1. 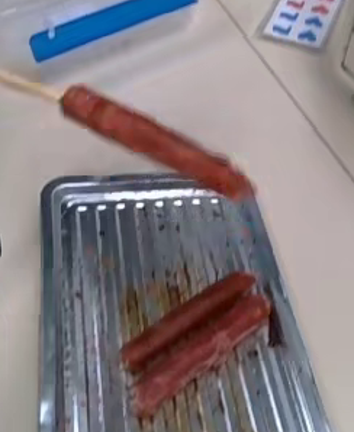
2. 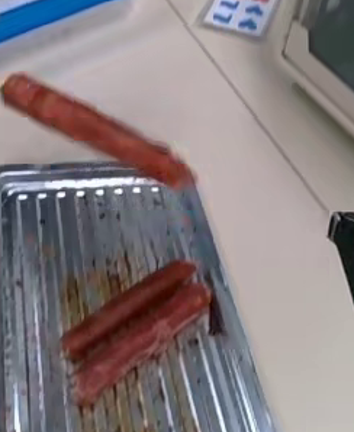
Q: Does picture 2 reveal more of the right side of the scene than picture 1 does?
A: yes
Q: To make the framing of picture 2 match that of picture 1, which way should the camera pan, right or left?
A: left
